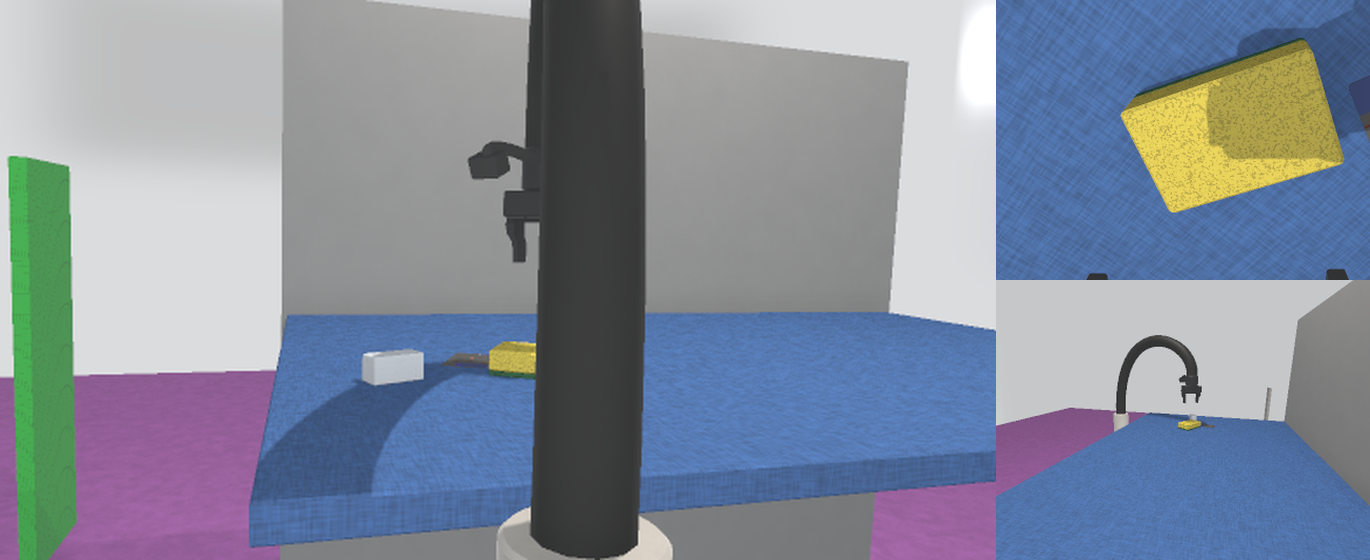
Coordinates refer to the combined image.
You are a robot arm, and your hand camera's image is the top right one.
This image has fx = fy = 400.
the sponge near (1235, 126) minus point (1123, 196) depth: -6.8 cm
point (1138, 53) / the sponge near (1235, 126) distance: 7.2 cm
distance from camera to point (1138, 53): 23.6 cm
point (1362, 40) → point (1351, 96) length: 3.3 cm
